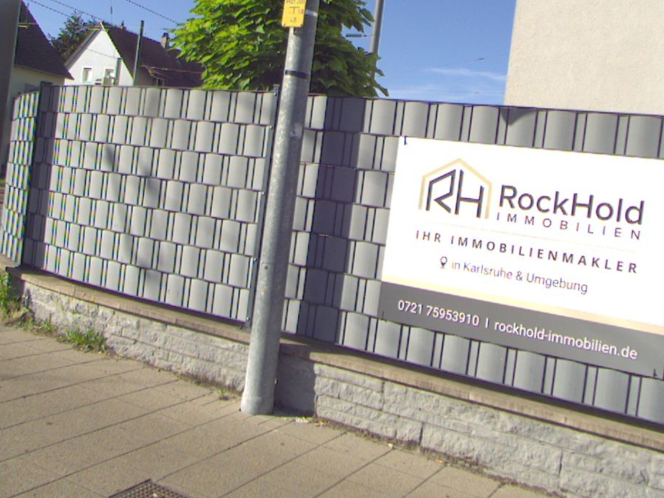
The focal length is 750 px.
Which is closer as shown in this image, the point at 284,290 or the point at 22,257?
the point at 284,290

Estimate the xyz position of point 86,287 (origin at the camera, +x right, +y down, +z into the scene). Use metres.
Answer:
(-1.86, 0.27, 5.68)

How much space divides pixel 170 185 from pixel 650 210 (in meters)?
2.97

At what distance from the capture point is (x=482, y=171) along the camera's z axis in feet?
13.3

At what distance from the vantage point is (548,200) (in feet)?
12.6

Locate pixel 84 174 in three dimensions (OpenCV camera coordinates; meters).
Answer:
(-1.84, -0.54, 5.53)

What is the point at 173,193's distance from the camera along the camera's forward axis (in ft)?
16.5

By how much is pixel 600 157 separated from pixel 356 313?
1.56m

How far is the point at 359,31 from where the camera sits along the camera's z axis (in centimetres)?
718

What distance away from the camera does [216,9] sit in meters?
7.13

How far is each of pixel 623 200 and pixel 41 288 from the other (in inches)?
163

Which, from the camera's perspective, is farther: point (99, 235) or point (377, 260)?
point (99, 235)

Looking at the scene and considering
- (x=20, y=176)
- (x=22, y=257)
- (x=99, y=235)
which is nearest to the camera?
(x=99, y=235)

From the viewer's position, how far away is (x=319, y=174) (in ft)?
14.7

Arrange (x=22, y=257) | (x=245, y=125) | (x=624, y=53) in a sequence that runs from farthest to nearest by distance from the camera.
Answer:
1. (x=624, y=53)
2. (x=22, y=257)
3. (x=245, y=125)

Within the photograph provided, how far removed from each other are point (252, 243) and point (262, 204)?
9.6 inches

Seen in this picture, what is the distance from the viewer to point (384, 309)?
4.27 meters

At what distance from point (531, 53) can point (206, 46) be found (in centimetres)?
374

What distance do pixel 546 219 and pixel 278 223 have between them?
4.83 feet

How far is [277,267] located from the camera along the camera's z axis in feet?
14.3

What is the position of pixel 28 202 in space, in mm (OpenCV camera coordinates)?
(-2448, -362, 6023)

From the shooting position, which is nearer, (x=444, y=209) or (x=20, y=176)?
(x=444, y=209)

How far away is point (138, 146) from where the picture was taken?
5.19 meters
